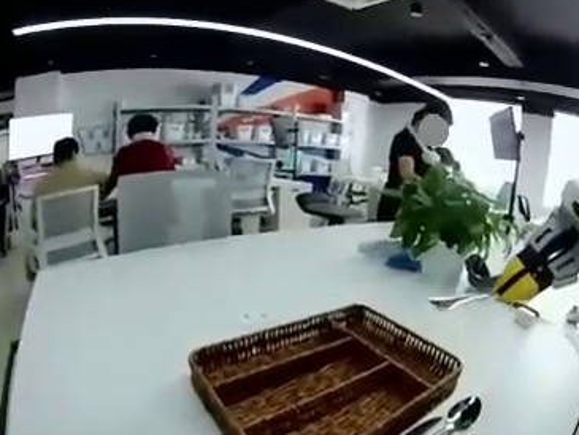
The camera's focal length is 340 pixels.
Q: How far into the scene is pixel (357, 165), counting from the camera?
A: Around 6.667 m.
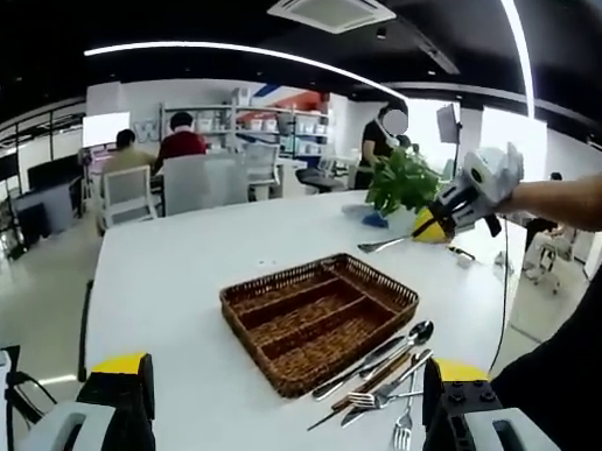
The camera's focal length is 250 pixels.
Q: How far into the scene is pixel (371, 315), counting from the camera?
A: Around 0.463 m.
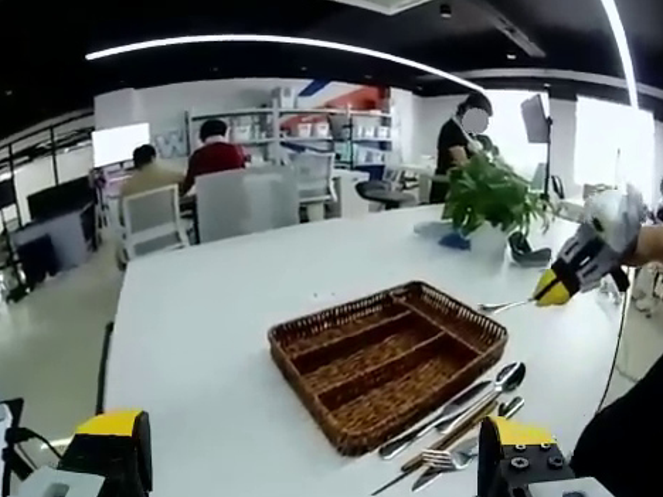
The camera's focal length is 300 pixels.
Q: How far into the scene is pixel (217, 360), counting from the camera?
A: Around 0.456 m.
